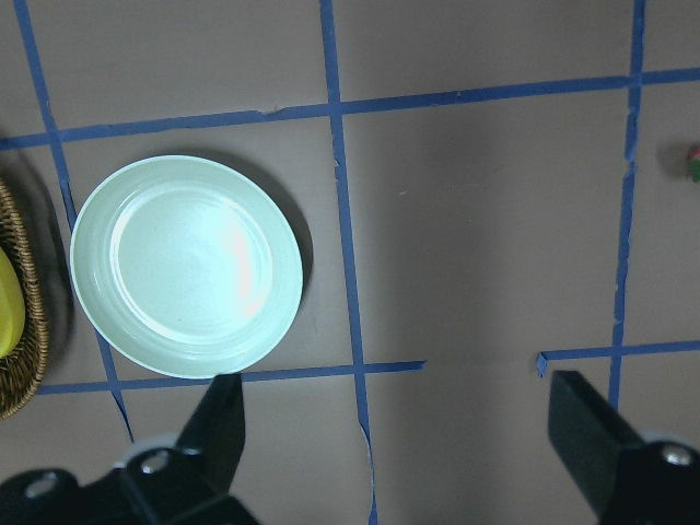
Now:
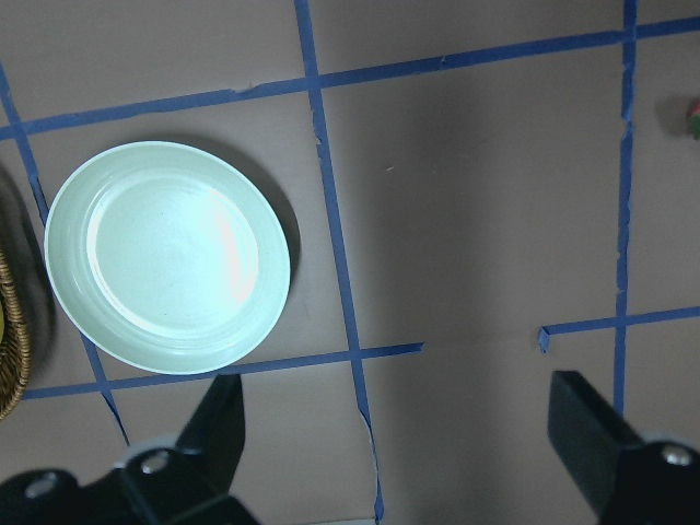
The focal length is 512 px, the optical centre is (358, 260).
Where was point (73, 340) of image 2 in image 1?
[89, 339]
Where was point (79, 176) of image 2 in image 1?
[108, 184]
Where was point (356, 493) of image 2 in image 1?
[351, 505]
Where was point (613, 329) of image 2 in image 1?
[608, 358]
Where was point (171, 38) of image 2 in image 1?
[204, 61]
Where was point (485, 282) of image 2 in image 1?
[487, 306]
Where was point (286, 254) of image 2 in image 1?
[299, 268]
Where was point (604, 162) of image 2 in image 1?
[606, 198]
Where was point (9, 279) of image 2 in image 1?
[34, 278]
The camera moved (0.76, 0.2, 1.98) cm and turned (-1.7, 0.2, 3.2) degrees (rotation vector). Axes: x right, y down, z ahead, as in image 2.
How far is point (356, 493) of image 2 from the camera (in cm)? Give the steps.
Match in image 1: (351, 505)
Lens distortion: small
Without the rotation = (351, 505) rotated by (1.7, -0.2, -3.2) degrees = (362, 487)
Parallax in x = 362 - 356 = 6 px, too small to triangulate
Depth ≈ 51.9 cm
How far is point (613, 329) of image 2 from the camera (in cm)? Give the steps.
Match in image 1: (608, 358)
Lens distortion: small
Without the rotation = (608, 358) rotated by (1.7, -0.2, -3.2) degrees = (609, 328)
Parallax in x = 609 - 613 = -4 px, too small to triangulate
Depth ≈ 45.7 cm
